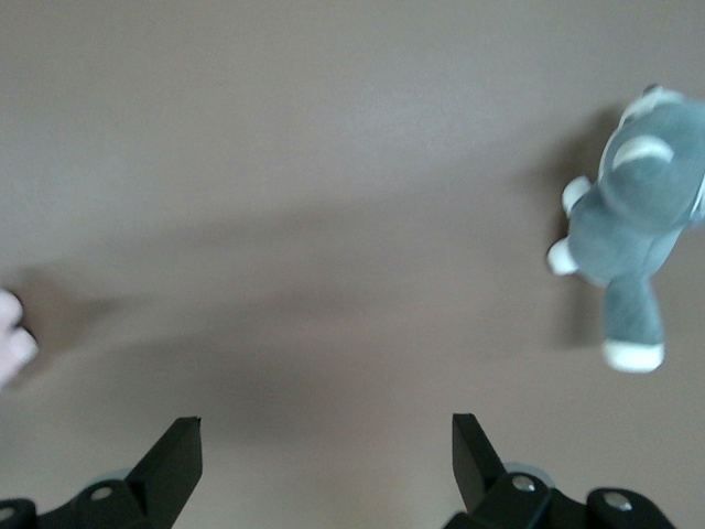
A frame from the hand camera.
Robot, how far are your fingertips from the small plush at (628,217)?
14.6 inches
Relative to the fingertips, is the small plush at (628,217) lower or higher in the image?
higher
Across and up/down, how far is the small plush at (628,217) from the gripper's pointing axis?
10.6 inches to the right / 3.1 inches up
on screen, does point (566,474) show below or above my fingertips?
below
